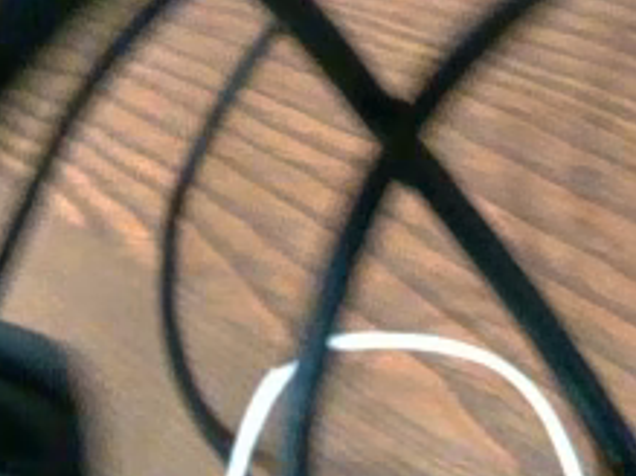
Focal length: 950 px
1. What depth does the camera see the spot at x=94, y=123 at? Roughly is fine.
The depth of the spot at x=94, y=123 is 41 centimeters.
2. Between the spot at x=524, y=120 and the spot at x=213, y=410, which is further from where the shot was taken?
Between the spot at x=213, y=410 and the spot at x=524, y=120, the more distant from the lens is the spot at x=213, y=410.
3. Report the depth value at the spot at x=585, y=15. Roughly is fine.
The distance from the camera to the spot at x=585, y=15 is 26 centimeters.
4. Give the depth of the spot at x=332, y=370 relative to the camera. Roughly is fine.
Measured from the camera, the spot at x=332, y=370 is 28 centimeters away.
